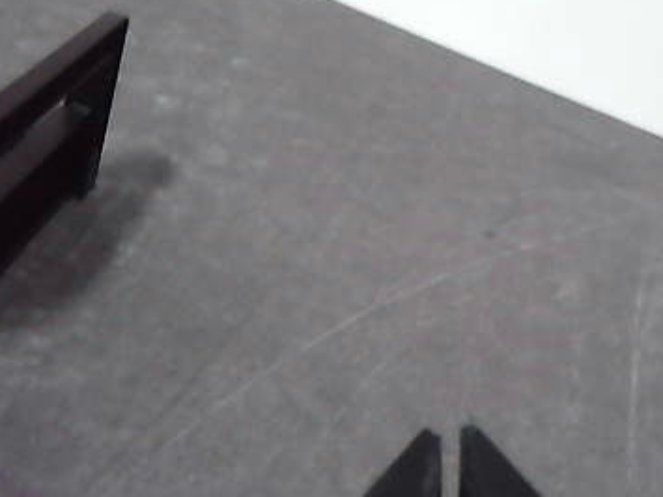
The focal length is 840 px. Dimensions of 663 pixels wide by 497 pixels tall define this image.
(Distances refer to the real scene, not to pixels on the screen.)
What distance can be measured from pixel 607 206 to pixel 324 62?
0.713ft

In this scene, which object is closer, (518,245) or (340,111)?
(518,245)

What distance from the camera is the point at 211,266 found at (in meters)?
0.357

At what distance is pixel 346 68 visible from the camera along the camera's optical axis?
590mm

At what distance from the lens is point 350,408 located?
313 mm

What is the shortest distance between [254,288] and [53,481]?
12.2 cm

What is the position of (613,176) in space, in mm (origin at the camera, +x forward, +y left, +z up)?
(600, -207, 53)

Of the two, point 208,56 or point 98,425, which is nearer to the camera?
point 98,425

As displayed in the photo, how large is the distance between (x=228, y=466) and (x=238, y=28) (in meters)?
0.374

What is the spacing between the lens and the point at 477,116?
602 millimetres

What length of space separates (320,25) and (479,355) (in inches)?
14.18

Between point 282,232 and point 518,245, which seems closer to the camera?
point 282,232

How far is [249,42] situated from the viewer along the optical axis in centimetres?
56.7

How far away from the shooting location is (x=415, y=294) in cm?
38.9

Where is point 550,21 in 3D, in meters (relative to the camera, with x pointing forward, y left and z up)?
(0.686, -0.181, 0.190)

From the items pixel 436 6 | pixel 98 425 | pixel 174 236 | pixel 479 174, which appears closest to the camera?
pixel 98 425

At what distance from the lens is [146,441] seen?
0.898ft

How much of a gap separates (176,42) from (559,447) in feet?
1.113

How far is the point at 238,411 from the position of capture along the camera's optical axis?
0.296 meters

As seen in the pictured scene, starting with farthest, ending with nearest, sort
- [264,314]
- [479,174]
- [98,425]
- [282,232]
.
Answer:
[479,174]
[282,232]
[264,314]
[98,425]

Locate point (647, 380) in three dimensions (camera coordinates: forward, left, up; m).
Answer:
(0.392, -0.152, -0.064)

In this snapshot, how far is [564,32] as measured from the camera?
68.8cm

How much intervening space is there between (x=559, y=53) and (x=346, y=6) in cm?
18.3
